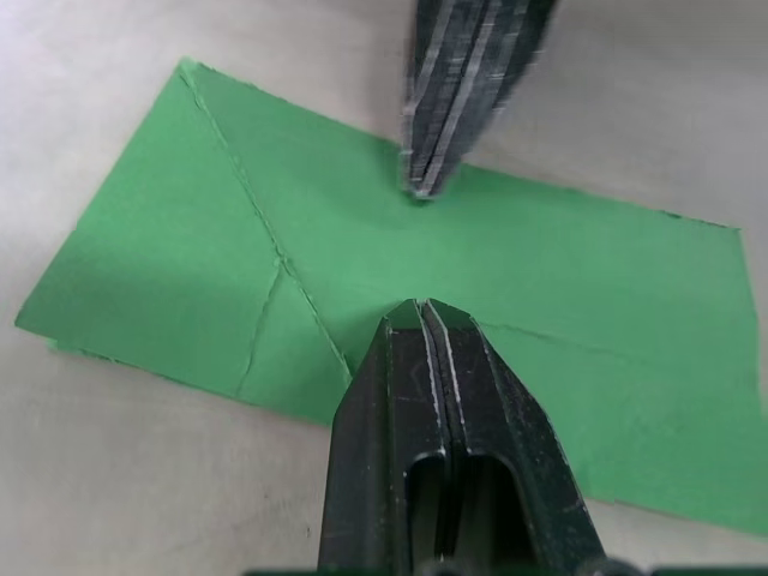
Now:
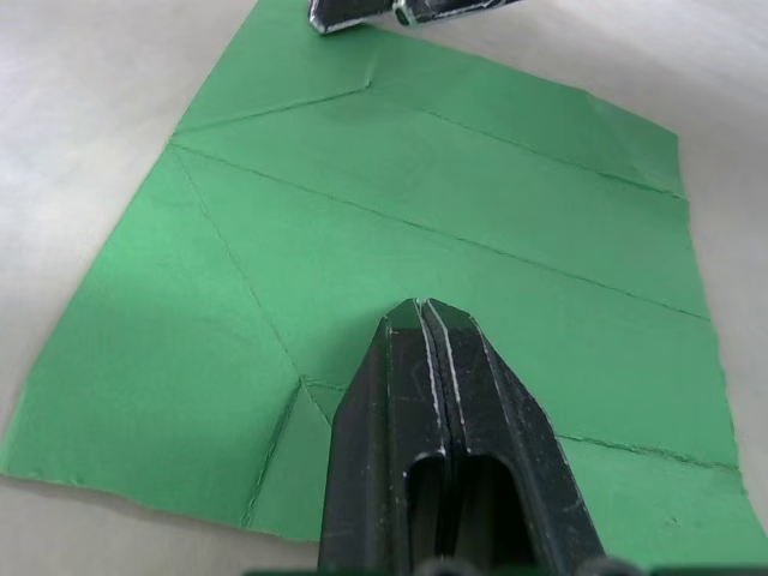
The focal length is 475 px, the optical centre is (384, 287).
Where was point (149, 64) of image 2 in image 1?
out of view
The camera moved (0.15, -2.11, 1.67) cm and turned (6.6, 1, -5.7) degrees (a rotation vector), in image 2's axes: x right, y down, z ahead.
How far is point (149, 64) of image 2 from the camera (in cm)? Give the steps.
Same point in image 1: out of view, so can't triangulate
Depth ≈ 12.9 cm
